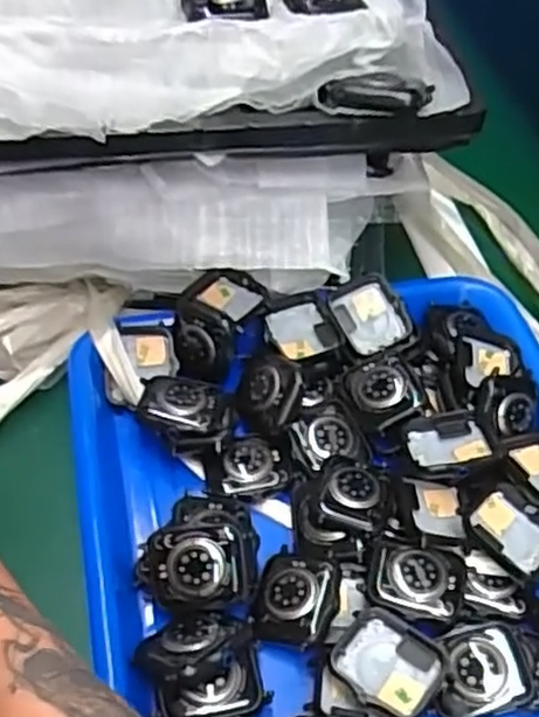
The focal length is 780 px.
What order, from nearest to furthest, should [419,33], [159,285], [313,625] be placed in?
[313,625] < [419,33] < [159,285]

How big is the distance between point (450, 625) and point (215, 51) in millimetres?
278

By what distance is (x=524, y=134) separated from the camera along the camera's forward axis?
0.975 meters

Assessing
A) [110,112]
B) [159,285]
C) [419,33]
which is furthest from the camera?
[159,285]

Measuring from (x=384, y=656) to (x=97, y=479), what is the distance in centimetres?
17.0

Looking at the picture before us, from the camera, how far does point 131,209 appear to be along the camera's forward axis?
1.322ft

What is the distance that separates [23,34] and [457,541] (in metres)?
0.297

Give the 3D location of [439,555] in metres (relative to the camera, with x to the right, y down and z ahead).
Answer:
(0.075, 0.088, 0.338)

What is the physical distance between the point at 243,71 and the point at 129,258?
0.105m

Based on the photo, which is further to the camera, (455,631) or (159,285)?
(159,285)

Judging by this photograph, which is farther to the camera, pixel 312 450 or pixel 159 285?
pixel 159 285

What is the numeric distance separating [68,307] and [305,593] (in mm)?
215

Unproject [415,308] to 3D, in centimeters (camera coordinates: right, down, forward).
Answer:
(8.3, -2.6, 45.4)

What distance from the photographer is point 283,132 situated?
0.386m

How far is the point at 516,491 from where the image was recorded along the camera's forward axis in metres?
0.358

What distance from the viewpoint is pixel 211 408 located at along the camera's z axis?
395mm

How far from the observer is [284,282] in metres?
0.432

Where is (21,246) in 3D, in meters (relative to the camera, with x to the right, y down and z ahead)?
(-0.126, -0.054, 0.403)

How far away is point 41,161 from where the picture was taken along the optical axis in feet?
1.229

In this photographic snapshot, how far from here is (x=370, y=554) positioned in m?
0.347

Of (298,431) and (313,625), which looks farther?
(298,431)

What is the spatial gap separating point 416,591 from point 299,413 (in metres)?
0.111

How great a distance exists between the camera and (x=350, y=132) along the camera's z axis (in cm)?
39.4
